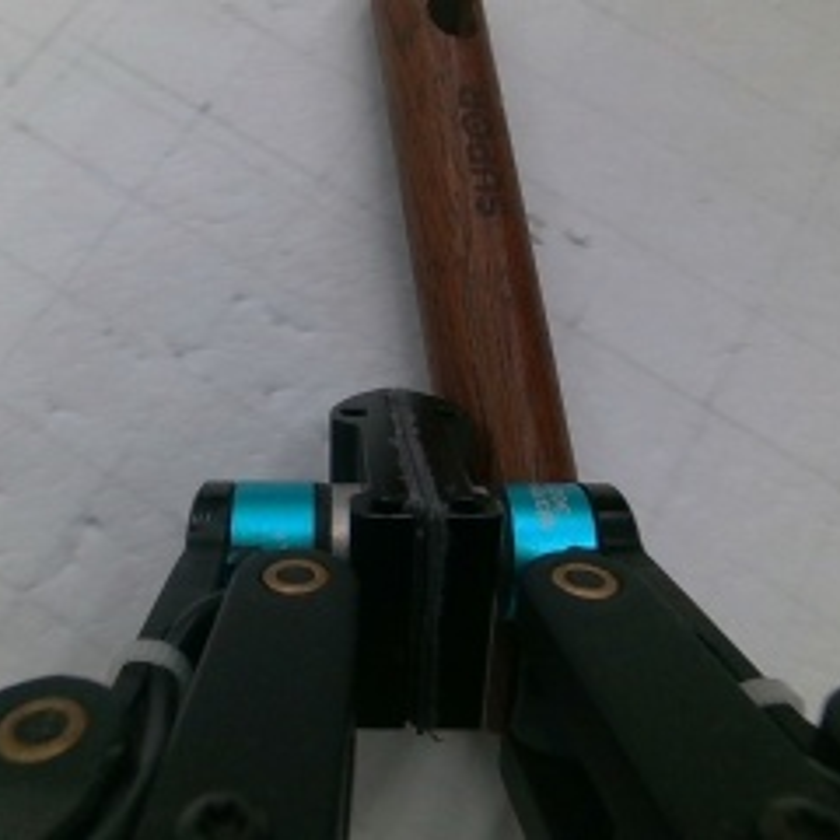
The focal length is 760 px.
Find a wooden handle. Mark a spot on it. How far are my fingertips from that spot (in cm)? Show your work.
Where the fingertips would meet: pixel (383, 470), depth ~ 11.4 cm
Wooden handle: pixel (484, 330), depth ~ 9.2 cm
Forward = object depth - fingertip depth = 9.2 - 11.4 = -2.2 cm
Right of the fingertips ~ 1.0 cm
Down from the fingertips ~ -1.8 cm
Straight-line distance = sqrt(forward**2 + right**2 + down**2) = sqrt((-2.2)**2 + 1.0**2 + (-1.8)**2) = 3.0 cm
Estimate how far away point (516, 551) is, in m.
0.073
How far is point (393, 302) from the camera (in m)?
0.120
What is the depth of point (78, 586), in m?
0.107
